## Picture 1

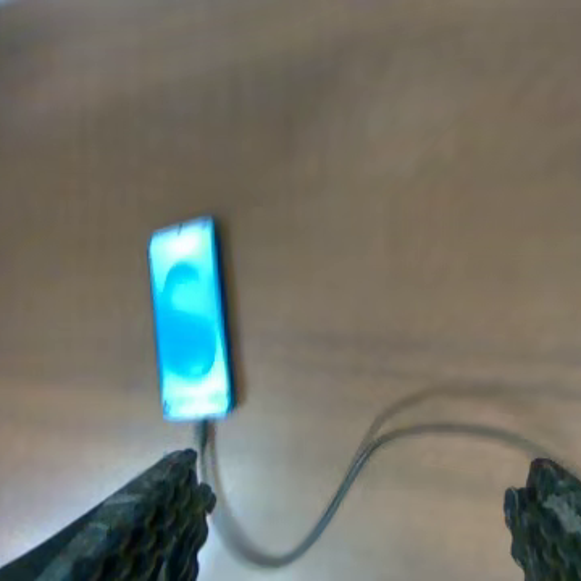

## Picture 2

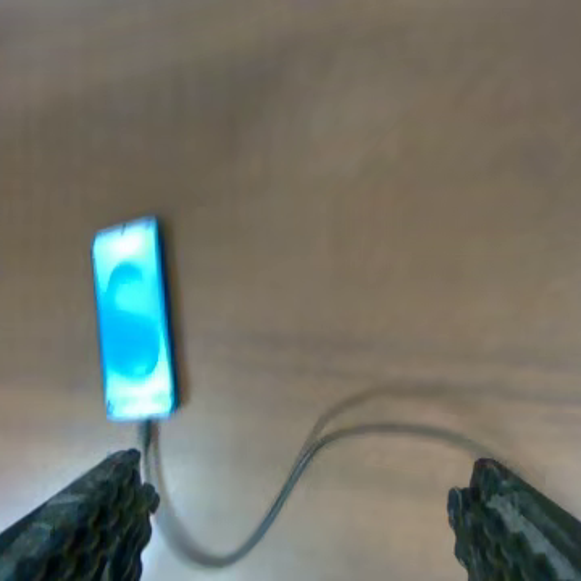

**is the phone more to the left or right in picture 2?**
left

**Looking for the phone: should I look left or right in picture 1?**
left

